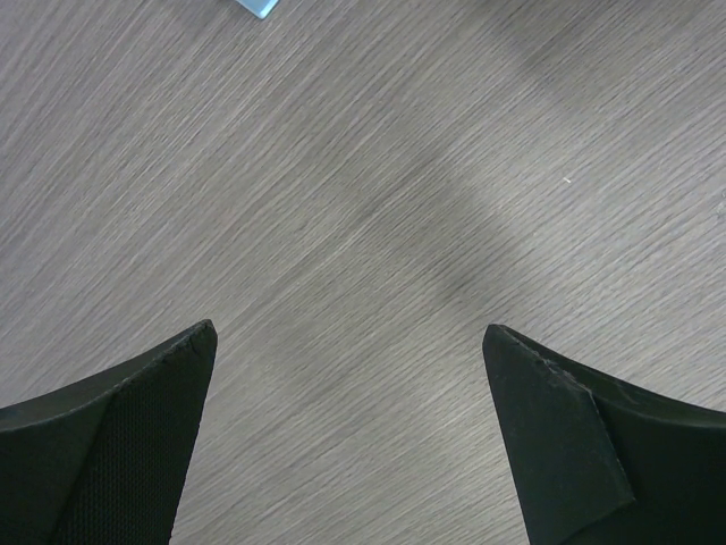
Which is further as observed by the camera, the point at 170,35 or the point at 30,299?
the point at 30,299

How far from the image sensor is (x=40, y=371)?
33.1 centimetres

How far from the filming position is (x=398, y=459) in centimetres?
26.5

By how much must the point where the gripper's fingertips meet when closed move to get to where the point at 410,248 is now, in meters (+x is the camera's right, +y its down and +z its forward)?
(0.029, -0.033, 0.102)

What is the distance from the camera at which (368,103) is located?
249mm

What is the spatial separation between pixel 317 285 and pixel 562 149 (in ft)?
0.502

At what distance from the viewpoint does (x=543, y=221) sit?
0.232m

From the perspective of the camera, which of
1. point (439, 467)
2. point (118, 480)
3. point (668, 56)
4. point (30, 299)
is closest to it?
point (118, 480)

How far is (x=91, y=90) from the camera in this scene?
29.5 centimetres

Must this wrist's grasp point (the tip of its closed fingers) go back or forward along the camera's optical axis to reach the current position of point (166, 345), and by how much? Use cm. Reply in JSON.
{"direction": "back", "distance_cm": 3.1}

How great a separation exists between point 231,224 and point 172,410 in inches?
7.15

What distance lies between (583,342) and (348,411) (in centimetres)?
13.9

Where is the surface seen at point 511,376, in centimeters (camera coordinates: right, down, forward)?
(4.1, 2.8, 12.3)

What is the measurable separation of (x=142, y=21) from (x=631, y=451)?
1.107 ft

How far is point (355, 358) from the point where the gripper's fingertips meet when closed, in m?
0.121

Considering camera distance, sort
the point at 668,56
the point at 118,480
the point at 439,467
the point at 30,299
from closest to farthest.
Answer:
1. the point at 118,480
2. the point at 668,56
3. the point at 439,467
4. the point at 30,299

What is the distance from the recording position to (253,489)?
0.963 ft

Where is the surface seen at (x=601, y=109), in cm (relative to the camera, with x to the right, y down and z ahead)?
(11.8, -8.2, 21.9)

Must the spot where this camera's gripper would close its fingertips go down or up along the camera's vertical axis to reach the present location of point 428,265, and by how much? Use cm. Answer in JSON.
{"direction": "up", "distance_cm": 2.4}

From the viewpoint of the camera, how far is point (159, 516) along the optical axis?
10.5 cm

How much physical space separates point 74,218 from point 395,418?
258 millimetres

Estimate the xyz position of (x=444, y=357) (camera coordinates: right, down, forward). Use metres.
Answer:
(0.045, 0.046, 0.252)

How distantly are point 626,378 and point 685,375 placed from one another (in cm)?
2.7

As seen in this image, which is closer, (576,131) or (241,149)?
(576,131)

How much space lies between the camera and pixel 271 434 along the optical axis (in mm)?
286

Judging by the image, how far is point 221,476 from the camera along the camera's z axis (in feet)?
0.981

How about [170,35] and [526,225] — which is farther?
[170,35]
